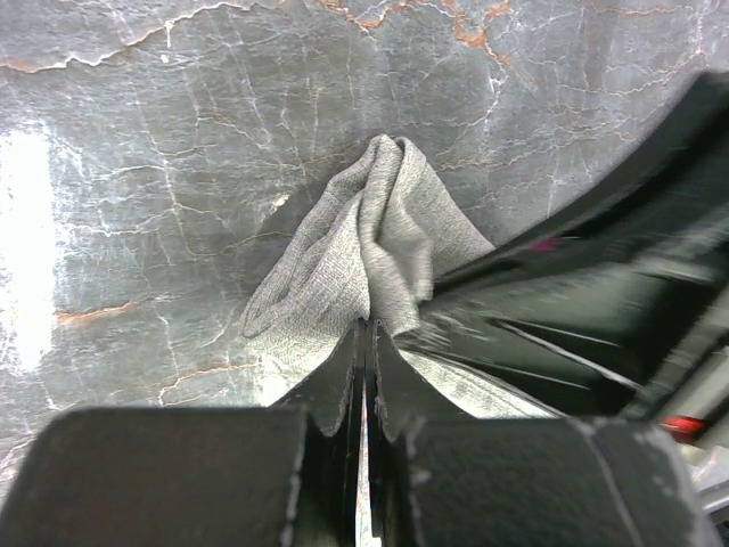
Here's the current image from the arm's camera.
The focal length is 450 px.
Operator: Work out which of pixel <229, 146> and pixel <688, 336> is closer to the camera. Format: JSON
Robot: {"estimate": "pixel <688, 336>"}
Operator: Work out which of pixel <513, 359> and pixel <427, 121> is closer to the camera. Format: JSON
Robot: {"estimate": "pixel <513, 359>"}
Operator: Tell me the distance between the camera and pixel <303, 201>. [cm] Format: JSON
Robot: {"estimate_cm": 16.7}
Operator: What's the z-distance of pixel <324, 300> from the camera, in cm? Format: JSON
Robot: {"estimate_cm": 14.7}
Operator: How far from pixel <688, 336> is pixel <229, 146>, in cm? Format: JSON
Robot: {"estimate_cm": 14.8}
Operator: distance from pixel <303, 201> to pixel <427, 121>, in cm? Format: JSON
Robot: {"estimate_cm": 6.1}
Operator: Roughly how far is pixel <513, 359> from pixel <324, 300> in the actual scene, in cm? Format: JSON
Robot: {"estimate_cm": 6.6}
